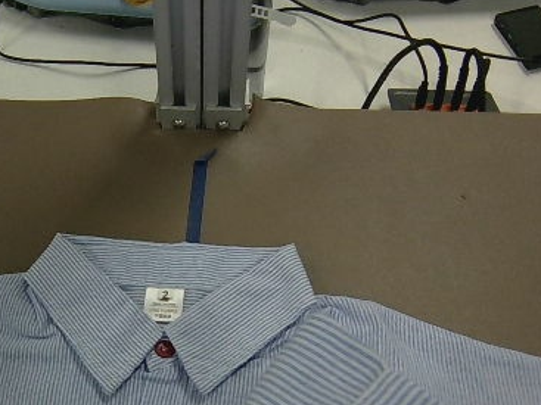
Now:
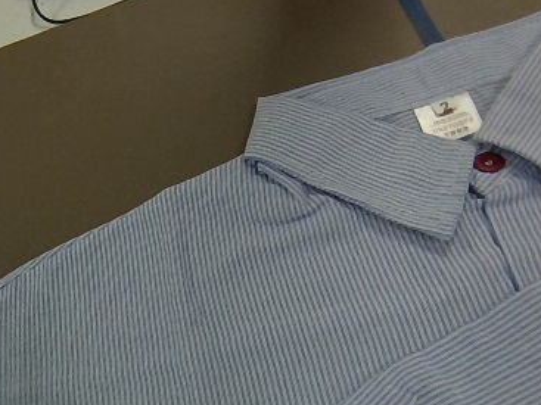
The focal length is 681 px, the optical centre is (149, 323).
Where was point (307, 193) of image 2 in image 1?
[47, 322]
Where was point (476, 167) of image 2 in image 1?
[155, 349]
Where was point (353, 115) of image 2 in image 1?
[104, 277]
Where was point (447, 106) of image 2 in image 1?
[166, 295]
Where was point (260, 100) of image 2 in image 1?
[57, 236]
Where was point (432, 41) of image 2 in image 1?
[189, 239]
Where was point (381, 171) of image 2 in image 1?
[101, 326]
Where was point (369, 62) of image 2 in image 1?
[142, 236]
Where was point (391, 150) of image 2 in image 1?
[115, 313]
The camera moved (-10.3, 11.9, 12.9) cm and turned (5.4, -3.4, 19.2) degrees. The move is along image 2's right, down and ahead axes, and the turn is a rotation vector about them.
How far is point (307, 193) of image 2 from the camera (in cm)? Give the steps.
Same point in image 1: (47, 322)
Lens distortion: small
Corrected for the turn = (47, 322) rotated by (-5.4, 3.4, -19.2) degrees = (103, 412)
Shift in y = 412 - 193 = 219 px
Pixels from centre = 412 - 323 = 89 px
Depth = (focal length * move down - pixels from centre * move ahead) / shift = (681 * 11.9 - 89 * 12.9) / 219 = (8103.9 - 1148.1) / 219 = 6955.8 / 219 = 31.8 cm
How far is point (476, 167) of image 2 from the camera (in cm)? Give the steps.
Same point in image 1: (155, 349)
Lens distortion: small
Corrected for the turn = (155, 349) rotated by (-5.4, 3.4, -19.2) degrees = (214, 402)
Shift in x = 214 - 476 = -262 px
Pixels from centre = 214 - 149 = 65 px
Depth = (focal length * move right - pixels from centre * move ahead) / shift = (681 * (-10.3) - 65 * 12.9) / (-262) = (-7014.3 - 838.5) / (-262) = -7852.8 / (-262) = 30.0 cm
